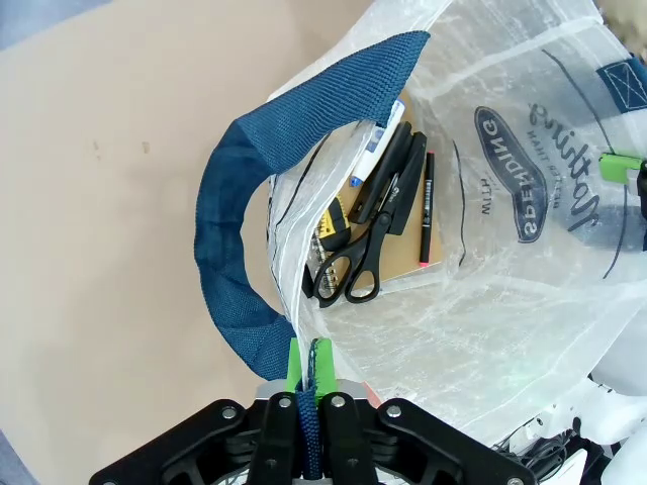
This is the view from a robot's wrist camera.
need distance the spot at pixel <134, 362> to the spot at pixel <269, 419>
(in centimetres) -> 35.1
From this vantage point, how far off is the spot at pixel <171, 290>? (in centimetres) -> 36.8
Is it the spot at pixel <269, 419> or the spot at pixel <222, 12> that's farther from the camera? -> spot at pixel <222, 12>
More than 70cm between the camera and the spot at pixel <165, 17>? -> no
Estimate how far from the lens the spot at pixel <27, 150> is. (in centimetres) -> 29.6
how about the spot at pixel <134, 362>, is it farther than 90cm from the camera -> no
